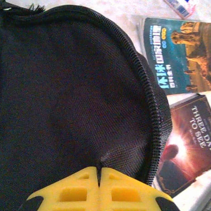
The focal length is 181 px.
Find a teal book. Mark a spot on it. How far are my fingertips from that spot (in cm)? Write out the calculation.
Where the fingertips would meet: pixel (99, 177), depth: about 9.4 cm
Teal book: pixel (188, 55), depth: about 40.5 cm
Forward = object depth - fingertip depth = 40.5 - 9.4 = 31.1 cm
Right of the fingertips: about 20.4 cm
Down from the fingertips: about -16.2 cm
Straight-line distance = sqrt(forward^2 + right^2 + down^2) = sqrt(31.1^2 + 20.4^2 + (-16.2)^2) = 40.6 cm
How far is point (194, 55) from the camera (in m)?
0.411
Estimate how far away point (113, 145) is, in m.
0.100
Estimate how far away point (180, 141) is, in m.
0.354
